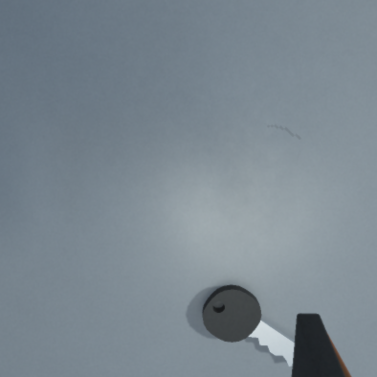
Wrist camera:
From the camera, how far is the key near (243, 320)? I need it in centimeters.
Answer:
Estimated at 19.4 centimeters.
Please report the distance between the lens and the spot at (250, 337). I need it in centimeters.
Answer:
Depth: 19.9 centimeters.
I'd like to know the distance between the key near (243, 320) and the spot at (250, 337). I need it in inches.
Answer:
Best guess: 0.4 inches.
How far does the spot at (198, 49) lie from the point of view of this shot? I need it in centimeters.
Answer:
Roughly 17.1 centimeters.
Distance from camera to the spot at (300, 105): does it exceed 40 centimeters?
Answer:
No.
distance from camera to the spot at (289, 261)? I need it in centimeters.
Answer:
It's roughly 19.2 centimeters from the lens.
